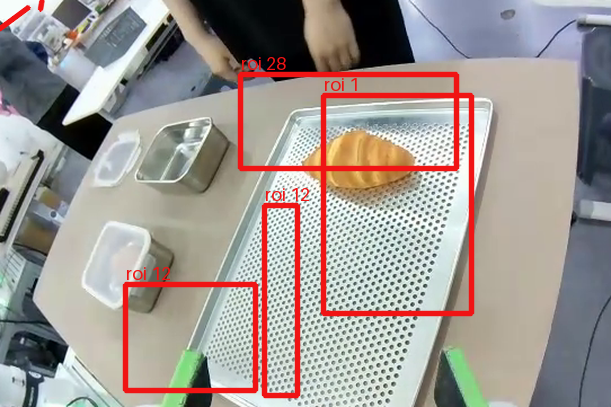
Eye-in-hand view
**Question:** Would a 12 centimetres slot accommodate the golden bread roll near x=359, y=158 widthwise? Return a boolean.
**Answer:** True

